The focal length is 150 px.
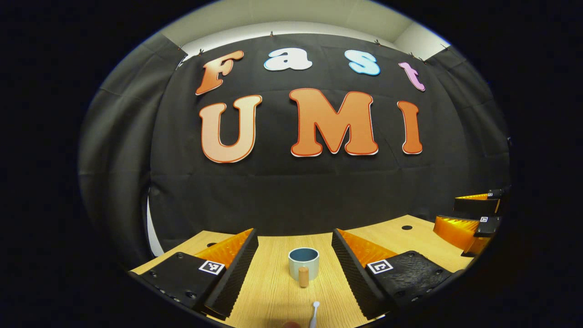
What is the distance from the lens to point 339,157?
1.640ft

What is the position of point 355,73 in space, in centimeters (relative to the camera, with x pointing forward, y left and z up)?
(48.9, -29.5, 48.5)

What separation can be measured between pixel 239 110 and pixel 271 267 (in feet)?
2.084

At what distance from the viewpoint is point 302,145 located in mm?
490

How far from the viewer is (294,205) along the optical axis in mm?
513

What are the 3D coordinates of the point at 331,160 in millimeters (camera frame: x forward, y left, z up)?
(500, -143, 24)

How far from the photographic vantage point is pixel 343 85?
19.22 inches

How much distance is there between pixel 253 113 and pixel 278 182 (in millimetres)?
302

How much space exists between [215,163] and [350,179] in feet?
1.689

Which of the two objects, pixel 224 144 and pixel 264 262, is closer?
pixel 264 262

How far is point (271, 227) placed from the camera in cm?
52.6

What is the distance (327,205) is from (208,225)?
52.8cm

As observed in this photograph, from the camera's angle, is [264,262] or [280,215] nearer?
[264,262]

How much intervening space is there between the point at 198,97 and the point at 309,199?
0.693 metres

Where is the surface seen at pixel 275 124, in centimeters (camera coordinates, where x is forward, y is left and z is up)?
(49.0, 5.5, 16.9)

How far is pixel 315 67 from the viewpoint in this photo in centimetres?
48.4

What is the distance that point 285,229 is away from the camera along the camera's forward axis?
526mm

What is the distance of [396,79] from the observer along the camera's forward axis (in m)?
0.471

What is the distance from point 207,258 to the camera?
0.067m

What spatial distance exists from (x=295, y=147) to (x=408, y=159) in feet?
1.684
